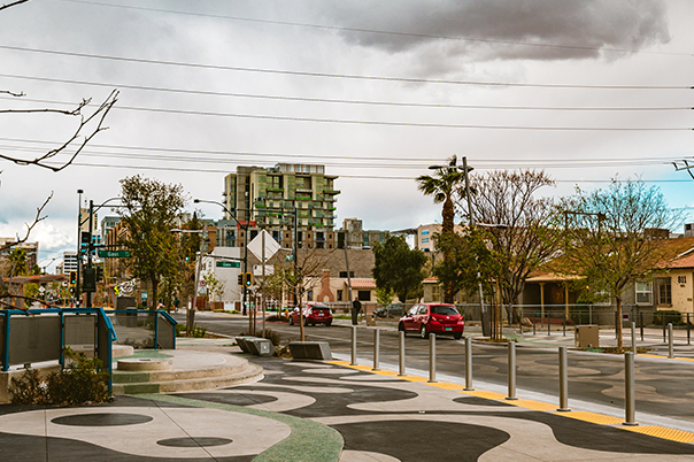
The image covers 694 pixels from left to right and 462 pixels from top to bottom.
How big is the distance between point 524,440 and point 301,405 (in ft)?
15.2

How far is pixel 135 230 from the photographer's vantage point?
39.0 meters

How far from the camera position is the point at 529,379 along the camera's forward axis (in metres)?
18.4

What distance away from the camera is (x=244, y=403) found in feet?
43.5

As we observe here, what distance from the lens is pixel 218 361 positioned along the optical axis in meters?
18.1

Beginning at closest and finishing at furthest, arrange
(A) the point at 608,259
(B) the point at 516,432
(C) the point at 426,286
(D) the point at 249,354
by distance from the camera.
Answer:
(B) the point at 516,432
(D) the point at 249,354
(A) the point at 608,259
(C) the point at 426,286

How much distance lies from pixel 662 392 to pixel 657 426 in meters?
5.79

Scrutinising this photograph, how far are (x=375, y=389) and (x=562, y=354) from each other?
453cm

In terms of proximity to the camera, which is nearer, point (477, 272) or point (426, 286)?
point (477, 272)

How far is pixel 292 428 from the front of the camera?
10490 millimetres

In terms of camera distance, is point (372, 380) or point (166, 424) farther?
point (372, 380)

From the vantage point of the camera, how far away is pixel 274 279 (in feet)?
185

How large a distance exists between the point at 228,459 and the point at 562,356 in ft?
21.0

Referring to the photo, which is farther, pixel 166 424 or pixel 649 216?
pixel 649 216

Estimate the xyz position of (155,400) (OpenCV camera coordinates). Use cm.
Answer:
(-364, 322, 1373)

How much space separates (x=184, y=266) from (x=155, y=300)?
3.99 m

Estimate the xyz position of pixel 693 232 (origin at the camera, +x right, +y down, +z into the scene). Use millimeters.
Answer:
(27557, 144, 57955)

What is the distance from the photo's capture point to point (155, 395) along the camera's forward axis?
570 inches

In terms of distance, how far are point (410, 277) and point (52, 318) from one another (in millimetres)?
66164

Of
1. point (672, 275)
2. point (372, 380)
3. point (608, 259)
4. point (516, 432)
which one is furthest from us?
point (672, 275)

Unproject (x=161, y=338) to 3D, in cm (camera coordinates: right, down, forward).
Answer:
(-577, 334, 2247)

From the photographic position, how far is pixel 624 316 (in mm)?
46764

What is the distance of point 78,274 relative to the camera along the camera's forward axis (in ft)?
179
